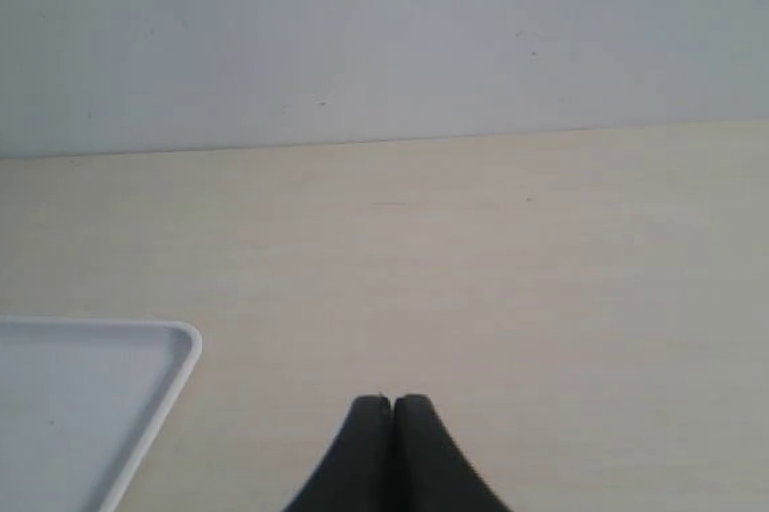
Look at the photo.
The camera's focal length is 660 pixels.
I need to center on the white tray at <68, 400>. Shift left or right?
Left
Distance the end effector must still advance to come level with the white tray at <68, 400>?
23.4 cm
